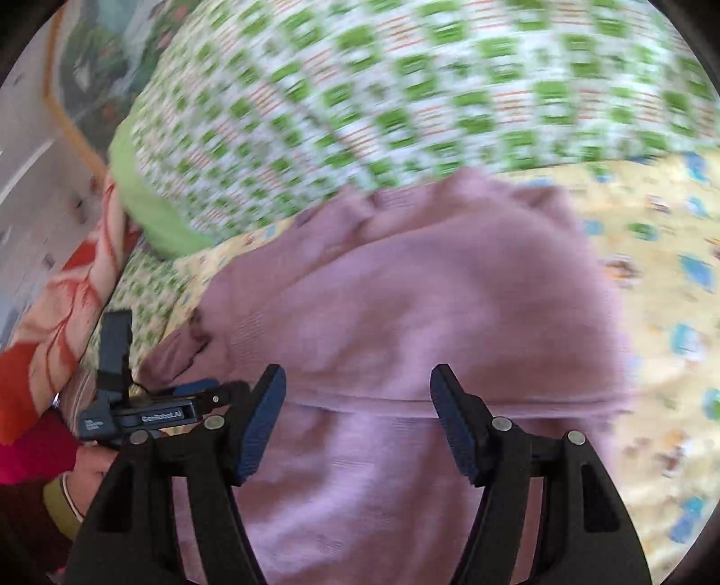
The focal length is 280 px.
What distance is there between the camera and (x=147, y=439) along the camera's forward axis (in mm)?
61

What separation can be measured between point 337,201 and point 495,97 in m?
0.211

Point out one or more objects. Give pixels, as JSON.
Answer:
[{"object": "sweater", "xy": [419, 306]}, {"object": "yellow sheet", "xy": [666, 315]}]

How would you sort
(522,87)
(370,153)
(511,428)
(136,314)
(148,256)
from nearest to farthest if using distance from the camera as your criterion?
(511,428)
(522,87)
(370,153)
(136,314)
(148,256)

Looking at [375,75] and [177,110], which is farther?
[177,110]

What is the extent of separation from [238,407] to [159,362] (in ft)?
1.409

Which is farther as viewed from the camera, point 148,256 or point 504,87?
point 148,256

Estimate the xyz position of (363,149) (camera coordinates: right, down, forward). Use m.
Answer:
(0.006, -0.165, 0.278)

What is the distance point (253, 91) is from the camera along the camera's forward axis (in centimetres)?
23.3

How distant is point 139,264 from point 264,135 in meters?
0.511

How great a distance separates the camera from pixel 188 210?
1.445ft

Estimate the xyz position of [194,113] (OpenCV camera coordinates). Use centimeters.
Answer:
(-22.0, -24.9, 26.4)

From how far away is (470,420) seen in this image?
0.076m

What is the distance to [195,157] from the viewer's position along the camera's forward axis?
328 mm

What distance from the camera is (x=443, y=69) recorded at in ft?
0.581

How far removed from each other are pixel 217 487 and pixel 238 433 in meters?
0.023

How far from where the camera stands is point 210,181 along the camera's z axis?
1.210 ft

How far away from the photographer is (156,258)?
0.572 metres
